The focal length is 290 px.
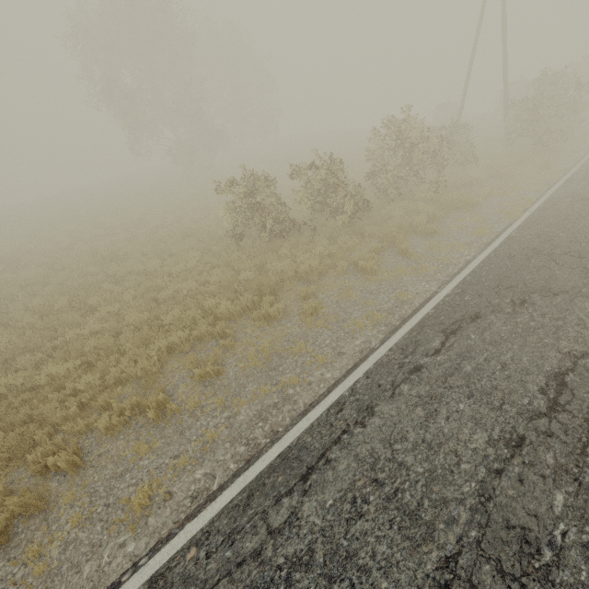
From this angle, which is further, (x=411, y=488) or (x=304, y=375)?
(x=304, y=375)

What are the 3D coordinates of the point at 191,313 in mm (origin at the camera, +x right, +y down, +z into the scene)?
(-2679, 492, 7688)

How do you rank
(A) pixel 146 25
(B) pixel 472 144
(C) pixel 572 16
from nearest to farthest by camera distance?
(B) pixel 472 144 < (A) pixel 146 25 < (C) pixel 572 16

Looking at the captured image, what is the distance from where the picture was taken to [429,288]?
24.1ft

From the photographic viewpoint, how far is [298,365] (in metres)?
5.95

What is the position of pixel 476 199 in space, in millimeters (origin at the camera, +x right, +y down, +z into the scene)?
(6905, -3618, 11188)

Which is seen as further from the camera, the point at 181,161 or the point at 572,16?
the point at 572,16

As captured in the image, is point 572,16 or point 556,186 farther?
point 572,16

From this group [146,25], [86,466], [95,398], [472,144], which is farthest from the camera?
[146,25]

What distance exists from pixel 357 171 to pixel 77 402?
59.1 ft

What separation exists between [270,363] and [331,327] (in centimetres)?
165

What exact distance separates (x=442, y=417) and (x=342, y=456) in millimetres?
1557

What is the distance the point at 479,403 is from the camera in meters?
4.35

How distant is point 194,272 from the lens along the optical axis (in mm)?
10250

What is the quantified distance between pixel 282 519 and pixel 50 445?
4.08 meters

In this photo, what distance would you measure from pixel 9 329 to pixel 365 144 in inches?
1155

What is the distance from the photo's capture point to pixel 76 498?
439cm

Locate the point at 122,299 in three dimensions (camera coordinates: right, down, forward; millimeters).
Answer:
(-5664, 167, 9719)

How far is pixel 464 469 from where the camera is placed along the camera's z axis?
12.0ft

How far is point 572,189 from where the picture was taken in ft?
35.1

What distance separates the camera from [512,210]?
33.0 feet

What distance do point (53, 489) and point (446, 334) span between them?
718 centimetres
